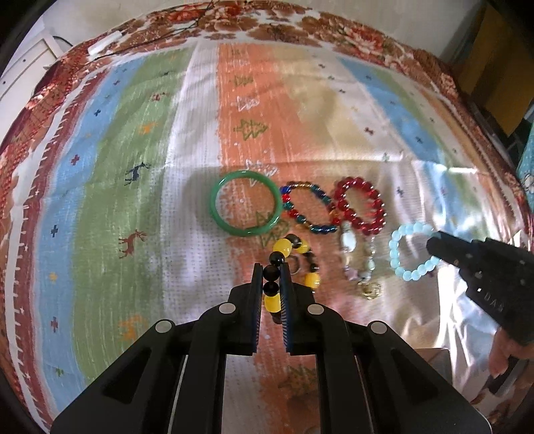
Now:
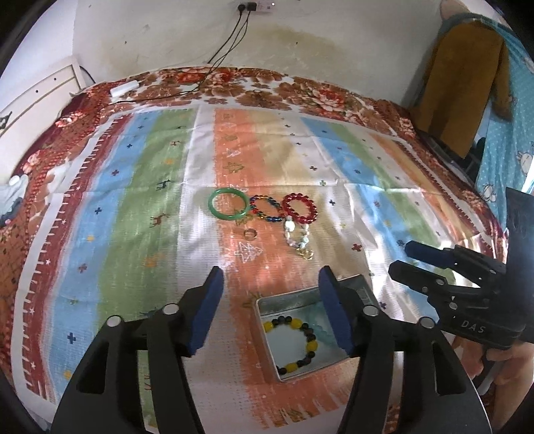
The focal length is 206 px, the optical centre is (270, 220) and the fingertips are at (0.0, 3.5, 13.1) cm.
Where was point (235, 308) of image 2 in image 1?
[267, 392]
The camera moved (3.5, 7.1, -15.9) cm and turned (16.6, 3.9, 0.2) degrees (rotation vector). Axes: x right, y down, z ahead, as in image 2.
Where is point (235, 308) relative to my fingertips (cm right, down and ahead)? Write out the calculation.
Match in image 1: (267, 392)
Lens distortion: too large to triangulate
Depth ≈ 24.3 cm
Right of the camera ≈ -4.5 cm
Down from the camera ≈ 11.3 cm
Offset = (right, down, depth) - fingertips = (-4.5, 11.3, 24.3) - (0.0, 3.5, 13.1) = (-4.5, 7.8, 11.2) cm
Would closing now pinch that exact spot? no
